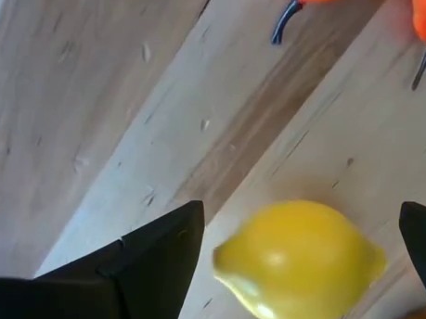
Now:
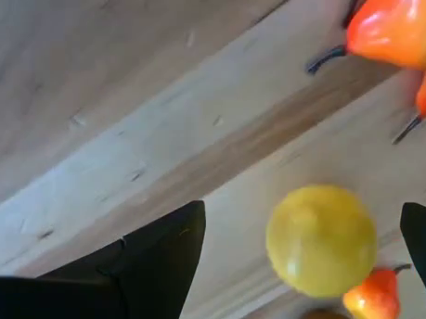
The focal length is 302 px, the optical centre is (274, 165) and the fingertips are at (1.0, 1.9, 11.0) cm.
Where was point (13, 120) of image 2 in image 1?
[30, 176]
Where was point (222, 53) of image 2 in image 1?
[181, 53]
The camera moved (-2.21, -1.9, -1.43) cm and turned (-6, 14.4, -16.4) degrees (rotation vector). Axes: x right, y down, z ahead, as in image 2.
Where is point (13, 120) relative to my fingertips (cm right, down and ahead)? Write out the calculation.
Same point in image 1: (30, 176)
Lens distortion: small
Without the rotation = (30, 176) rotated by (6, -14.4, 16.4) degrees = (-122, 38)
Shift in x = -122 - 13 = -135 px
Pixels from centre = -122 - 274 = -396 px
Depth = (focal length * move right - pixels from centre * move ahead) / shift = (302 * (-2.21) - (-396) * (-1.43)) / (-135) = (-667.42 - 566.28) / (-135) = -1233.7 / (-135) = 9.1 cm
Right of the camera = (x - centre x) * depth / focal length = (13 - 274) * 9.1 / 302 = -7.9 cm
Down from the camera = (y - centre y) * depth / focal length = (120 - 165) * 9.1 / 302 = -1.4 cm
From the fingertips = (right, down, depth) - fingertips = (-7.9, -1.4, 9.1) - (1.0, 1.9, 11.0) = (-8.9, -3.3, -1.9) cm
Between the fingers? no
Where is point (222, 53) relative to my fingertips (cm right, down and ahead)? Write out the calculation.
Same point in image 1: (181, 53)
Lens distortion: small
Without the rotation = (181, 53) rotated by (6, -14.4, 16.4) degrees = (131, -37)
Shift in x = 131 - 222 = -91 px
Pixels from centre = 131 - 274 = -143 px
Depth = (focal length * move right - pixels from centre * move ahead) / shift = (302 * (-2.21) - (-143) * (-1.43)) / (-91) = (-667.42 - 204.49) / (-91) = -871.91 / (-91) = 9.6 cm
Right of the camera = (x - centre x) * depth / focal length = (222 - 274) * 9.6 / 302 = -1.7 cm
Down from the camera = (y - centre y) * depth / focal length = (53 - 165) * 9.6 / 302 = -3.6 cm
From the fingertips = (right, down, depth) - fingertips = (-1.7, -3.6, 9.6) - (1.0, 1.9, 11.0) = (-2.7, -5.5, -1.4) cm
Between the fingers? no
